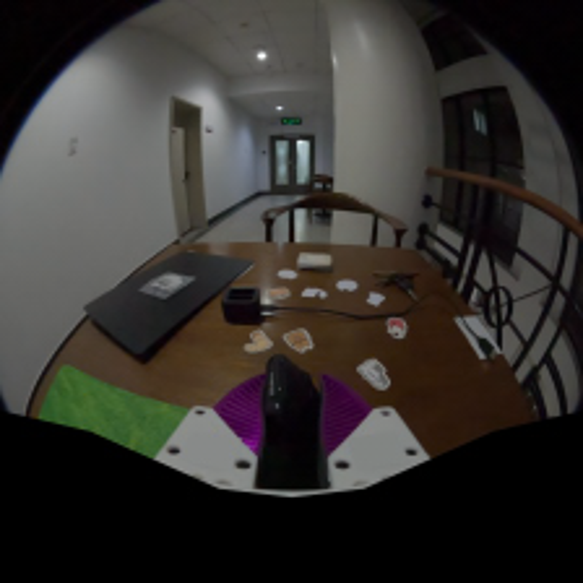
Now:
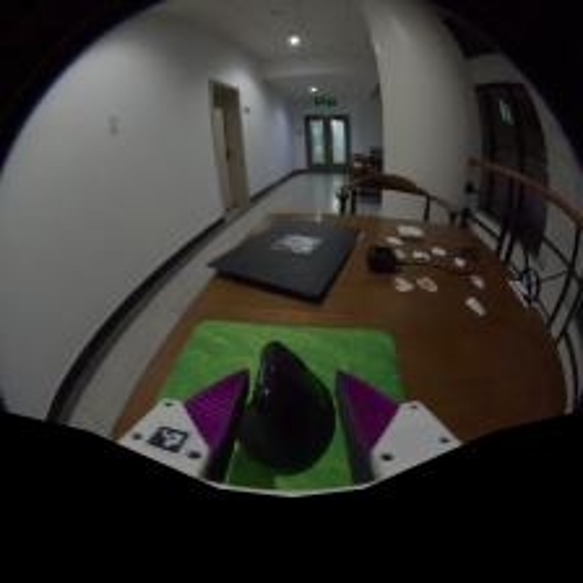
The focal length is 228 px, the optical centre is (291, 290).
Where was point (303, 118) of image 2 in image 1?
[268, 138]
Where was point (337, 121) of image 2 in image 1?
[302, 140]
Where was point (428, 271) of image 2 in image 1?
[309, 319]
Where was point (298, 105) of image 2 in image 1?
[263, 124]
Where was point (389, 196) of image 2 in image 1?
[339, 216]
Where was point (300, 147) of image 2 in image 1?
[264, 168]
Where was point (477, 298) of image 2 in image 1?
[381, 360]
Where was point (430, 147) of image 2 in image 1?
[382, 159]
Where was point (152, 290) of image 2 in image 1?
hidden
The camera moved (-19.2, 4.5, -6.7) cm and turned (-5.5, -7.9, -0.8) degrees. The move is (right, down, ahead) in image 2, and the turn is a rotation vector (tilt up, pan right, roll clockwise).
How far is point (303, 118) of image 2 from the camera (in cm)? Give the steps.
Same point in image 1: (268, 138)
Lens distortion: too large to triangulate
Depth by eye ≈ 497.5 cm
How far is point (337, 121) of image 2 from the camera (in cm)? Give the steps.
Same point in image 1: (302, 140)
Lens distortion: too large to triangulate
Depth by eye ≈ 485.7 cm
